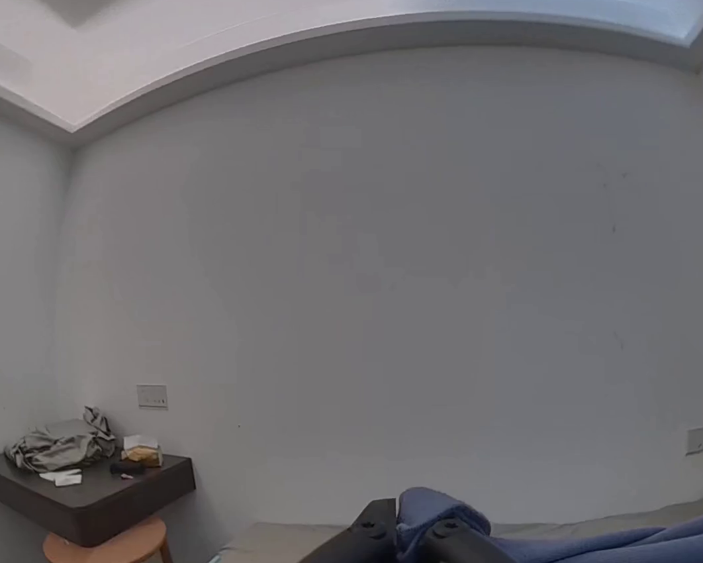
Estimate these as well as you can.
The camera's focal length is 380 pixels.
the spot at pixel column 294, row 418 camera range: 49.5in
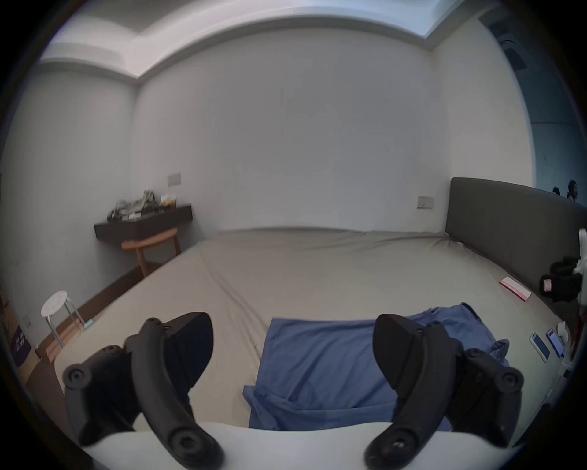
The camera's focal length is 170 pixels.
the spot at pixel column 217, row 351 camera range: 13.7in
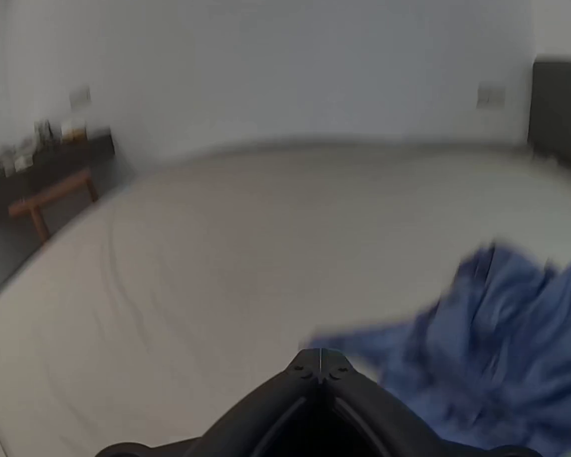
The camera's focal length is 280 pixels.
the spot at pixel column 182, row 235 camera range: 24.9in
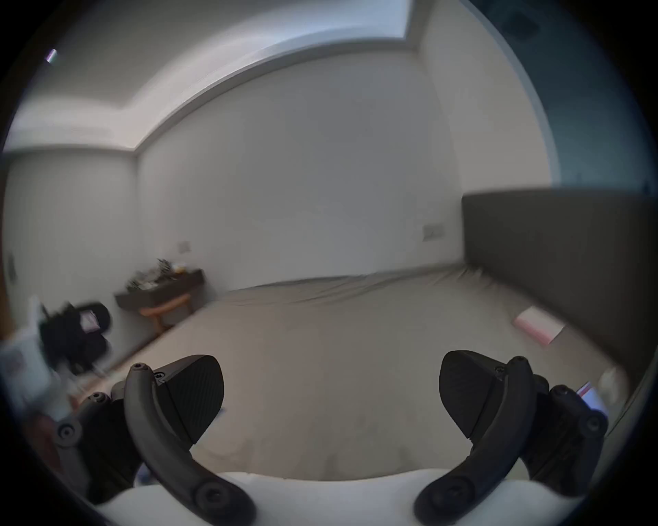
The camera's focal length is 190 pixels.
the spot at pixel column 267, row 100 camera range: 45.4in
